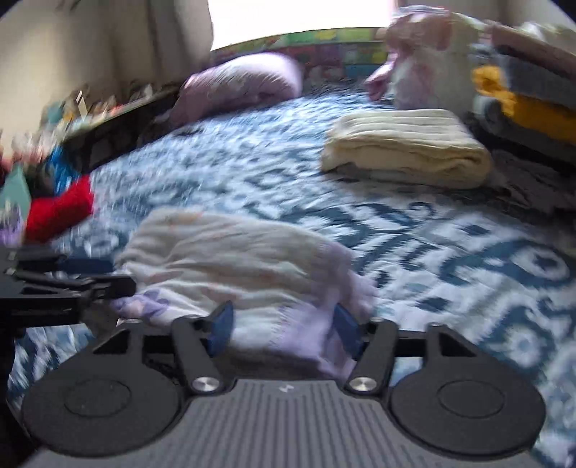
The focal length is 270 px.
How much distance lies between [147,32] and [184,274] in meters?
2.215

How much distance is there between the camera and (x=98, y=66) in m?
1.432

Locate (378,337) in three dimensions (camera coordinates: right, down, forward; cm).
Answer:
(3.1, 3.1, 8.0)

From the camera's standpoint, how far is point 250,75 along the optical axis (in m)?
1.071

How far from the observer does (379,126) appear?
1.271 feet

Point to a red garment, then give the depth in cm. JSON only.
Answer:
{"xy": [58, 208], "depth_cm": 42.0}

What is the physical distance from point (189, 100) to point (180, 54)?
2.202 feet

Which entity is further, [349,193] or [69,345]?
[349,193]

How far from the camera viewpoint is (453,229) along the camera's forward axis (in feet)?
0.892

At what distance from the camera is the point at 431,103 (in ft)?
2.229

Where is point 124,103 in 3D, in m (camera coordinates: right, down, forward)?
(-1.205, -1.053, 1.547)

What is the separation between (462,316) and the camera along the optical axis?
0.595ft

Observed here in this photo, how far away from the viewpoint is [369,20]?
1.197 meters

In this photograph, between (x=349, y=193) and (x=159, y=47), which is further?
(x=159, y=47)

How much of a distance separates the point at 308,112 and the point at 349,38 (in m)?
0.901

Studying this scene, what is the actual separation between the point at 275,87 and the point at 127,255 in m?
1.157

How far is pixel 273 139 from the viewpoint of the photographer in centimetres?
64.9

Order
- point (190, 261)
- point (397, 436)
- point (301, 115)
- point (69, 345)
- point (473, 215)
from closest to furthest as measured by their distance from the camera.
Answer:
point (397, 436) → point (190, 261) → point (69, 345) → point (473, 215) → point (301, 115)
